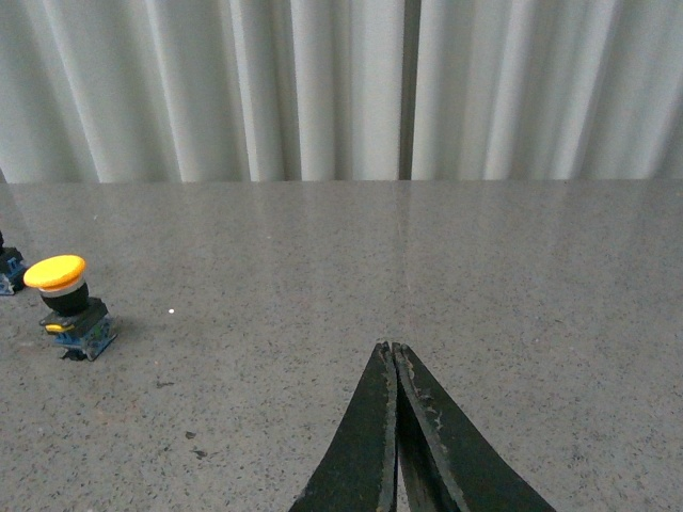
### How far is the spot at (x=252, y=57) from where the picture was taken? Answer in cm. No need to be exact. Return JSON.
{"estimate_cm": 61}

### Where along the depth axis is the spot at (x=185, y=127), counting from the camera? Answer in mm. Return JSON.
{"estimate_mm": 655}

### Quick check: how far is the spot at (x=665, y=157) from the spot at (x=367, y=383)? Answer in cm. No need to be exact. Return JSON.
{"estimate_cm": 82}

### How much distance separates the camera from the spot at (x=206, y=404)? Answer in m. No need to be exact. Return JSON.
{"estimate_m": 0.29}

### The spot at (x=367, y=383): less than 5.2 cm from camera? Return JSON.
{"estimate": false}

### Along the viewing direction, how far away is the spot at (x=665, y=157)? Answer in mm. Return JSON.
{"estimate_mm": 681}

